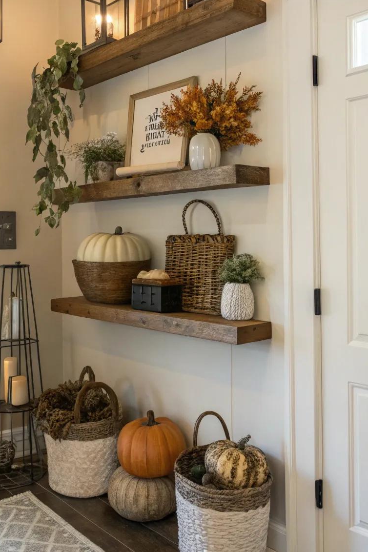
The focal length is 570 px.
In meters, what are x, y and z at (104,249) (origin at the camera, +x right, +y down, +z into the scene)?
(-0.39, -0.13, 2.77)

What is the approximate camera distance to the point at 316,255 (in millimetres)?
2074

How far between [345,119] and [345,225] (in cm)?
36

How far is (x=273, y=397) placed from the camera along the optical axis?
2.26m

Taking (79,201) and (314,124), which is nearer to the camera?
(314,124)

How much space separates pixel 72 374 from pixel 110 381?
42cm

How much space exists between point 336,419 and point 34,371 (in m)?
2.00

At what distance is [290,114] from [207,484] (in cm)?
140

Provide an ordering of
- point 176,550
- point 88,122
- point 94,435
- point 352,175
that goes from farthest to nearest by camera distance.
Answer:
point 88,122
point 94,435
point 176,550
point 352,175

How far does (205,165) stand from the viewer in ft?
7.45

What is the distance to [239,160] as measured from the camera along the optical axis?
2363 millimetres

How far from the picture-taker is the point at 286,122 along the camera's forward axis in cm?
213

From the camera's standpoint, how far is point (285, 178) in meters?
2.15

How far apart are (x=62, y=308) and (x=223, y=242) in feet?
3.67

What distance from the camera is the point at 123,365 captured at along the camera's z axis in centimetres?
308

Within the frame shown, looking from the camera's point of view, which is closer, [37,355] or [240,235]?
[240,235]

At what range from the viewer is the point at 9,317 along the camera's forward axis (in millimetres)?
3103

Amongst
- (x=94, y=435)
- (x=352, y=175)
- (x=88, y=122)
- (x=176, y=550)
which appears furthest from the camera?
(x=88, y=122)

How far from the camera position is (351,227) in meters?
1.98

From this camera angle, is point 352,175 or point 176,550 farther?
point 176,550

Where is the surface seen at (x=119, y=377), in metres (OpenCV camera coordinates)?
(-0.35, 0.55, 3.11)

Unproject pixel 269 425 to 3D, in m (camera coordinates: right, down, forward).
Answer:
(0.33, 0.59, 2.29)

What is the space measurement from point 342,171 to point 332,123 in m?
0.17
